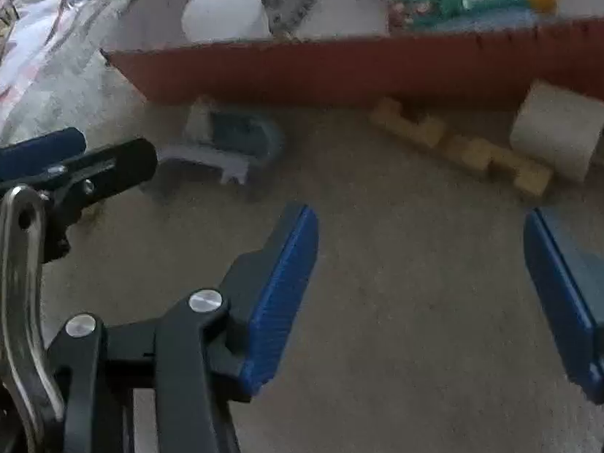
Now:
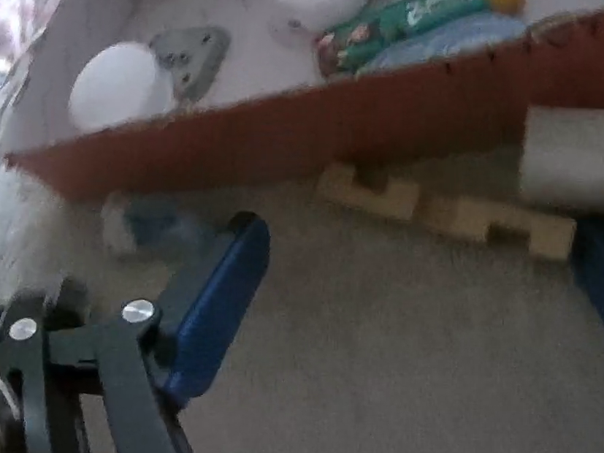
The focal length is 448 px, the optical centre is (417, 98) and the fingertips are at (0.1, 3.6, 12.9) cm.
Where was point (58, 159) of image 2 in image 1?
[158, 63]
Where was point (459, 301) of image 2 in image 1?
[458, 215]
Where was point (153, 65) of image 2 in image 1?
[259, 1]
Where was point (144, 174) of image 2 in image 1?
[233, 85]
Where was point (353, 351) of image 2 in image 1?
[370, 243]
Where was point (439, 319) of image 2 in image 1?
[439, 226]
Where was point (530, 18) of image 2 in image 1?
[549, 17]
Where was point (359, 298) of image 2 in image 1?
[383, 203]
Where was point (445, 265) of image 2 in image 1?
[453, 186]
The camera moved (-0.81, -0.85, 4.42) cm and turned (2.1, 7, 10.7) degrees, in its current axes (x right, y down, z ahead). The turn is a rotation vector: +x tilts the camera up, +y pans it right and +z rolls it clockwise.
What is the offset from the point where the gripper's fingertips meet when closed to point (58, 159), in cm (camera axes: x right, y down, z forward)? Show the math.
Same point in image 1: (158, 63)
Lens distortion: too large to triangulate
Depth ≈ 13.4 cm
Right of the camera ≈ -14.2 cm
Down from the camera ≈ 2.4 cm
Offset = (right, down, depth) - fingertips = (-14.2, 2.4, 13.4) - (0.1, 3.6, 12.9) = (-14.3, -1.2, 0.5) cm
Would closing now pinch that exact spot? no
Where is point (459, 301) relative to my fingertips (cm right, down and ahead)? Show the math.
Same point in image 1: (458, 215)
Lens distortion: too large to triangulate
Depth ≈ 11.4 cm
Right of the camera ≈ 1.2 cm
Down from the camera ≈ 5.6 cm
Offset = (right, down, depth) - fingertips = (1.2, 5.6, 11.4) - (0.1, 3.6, 12.9) = (1.1, 2.0, -1.5) cm
Would closing now pinch that exact spot? maybe
